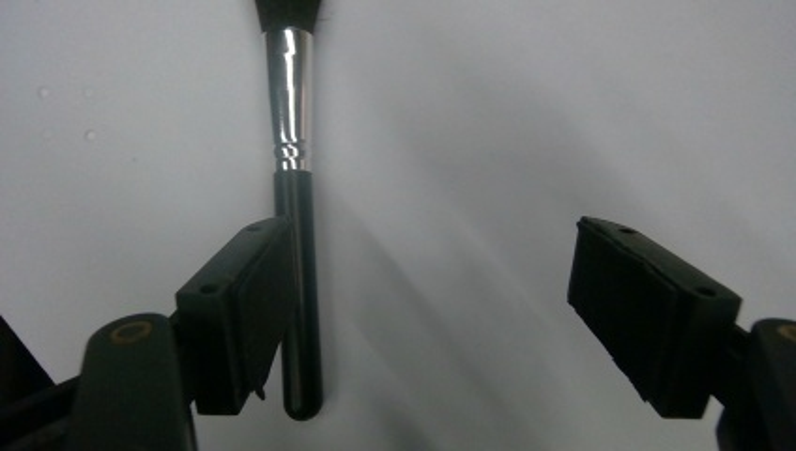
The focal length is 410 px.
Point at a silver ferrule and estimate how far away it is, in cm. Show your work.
Pixel: (288, 42)
Edge pixels: (289, 29), (289, 170)
Span in pixels = 170 - 29 = 141 px
True span ≈ 4.5 cm
Depth = focal length * true span / span in pixels = 410 * 4.5 / 141 = 13.1 cm
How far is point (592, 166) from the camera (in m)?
0.14
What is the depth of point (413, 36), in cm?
13.9
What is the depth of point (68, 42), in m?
0.14
